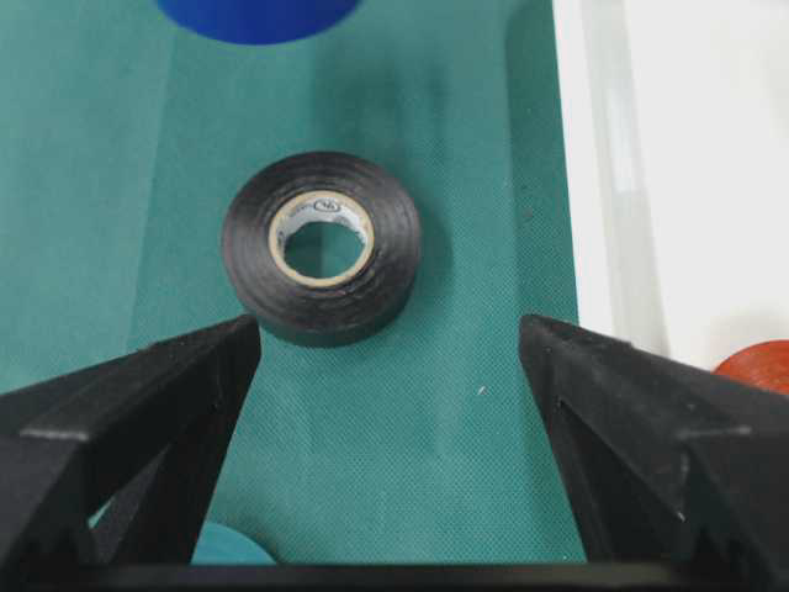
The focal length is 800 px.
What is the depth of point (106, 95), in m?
0.322
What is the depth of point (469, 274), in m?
0.295
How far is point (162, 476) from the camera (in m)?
0.126
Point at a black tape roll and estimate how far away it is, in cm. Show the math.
Location: (338, 188)
Edges: (223, 249), (419, 249)
Size in pixels = 419 − 223 = 196 px
Physical size ≈ 6.8 cm
Depth = focal length × physical size / size in pixels = 800 × 6.8 / 196 = 27.8 cm
